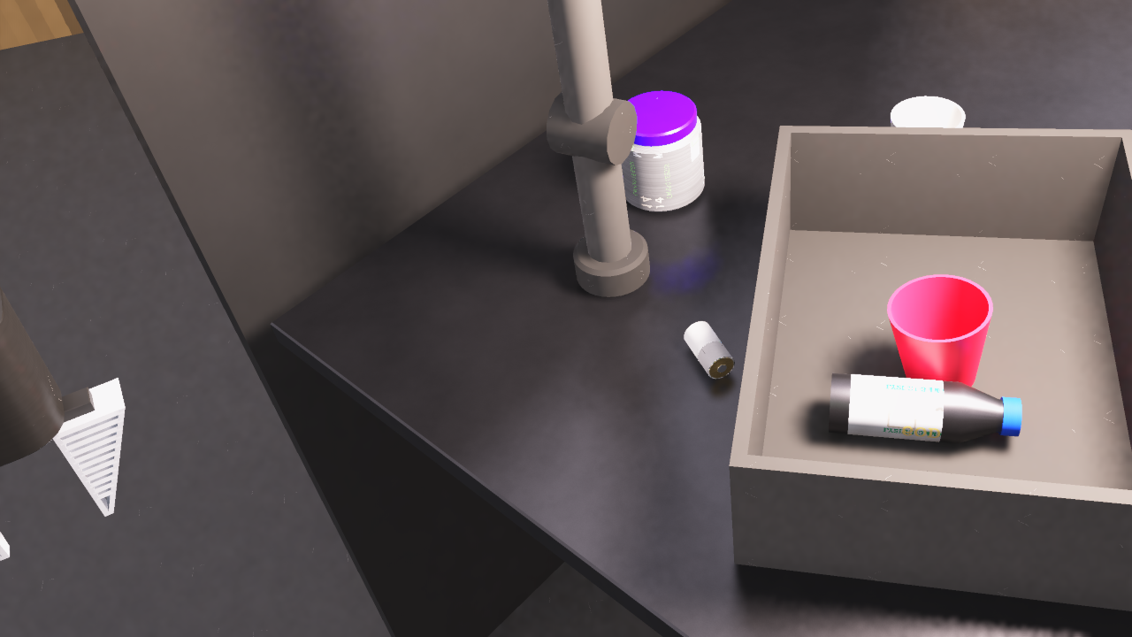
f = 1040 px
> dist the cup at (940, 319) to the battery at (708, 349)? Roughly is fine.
0.19m
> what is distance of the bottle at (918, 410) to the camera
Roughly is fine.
0.81m
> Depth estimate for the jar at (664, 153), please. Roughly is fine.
1.04m
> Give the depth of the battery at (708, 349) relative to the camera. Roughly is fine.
0.91m
